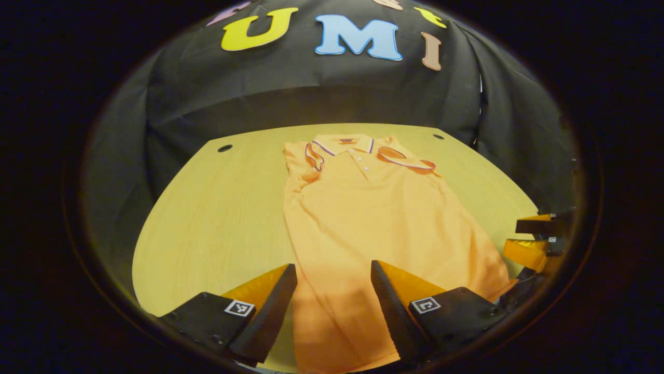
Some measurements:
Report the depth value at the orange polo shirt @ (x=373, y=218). About 26.9 centimetres
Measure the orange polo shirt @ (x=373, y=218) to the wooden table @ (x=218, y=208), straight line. About 30.9 centimetres
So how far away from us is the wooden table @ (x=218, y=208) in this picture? About 28.6 centimetres
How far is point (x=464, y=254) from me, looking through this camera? About 18.8 centimetres
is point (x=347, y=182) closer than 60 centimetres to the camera Yes
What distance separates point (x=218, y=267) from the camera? About 18.9 centimetres
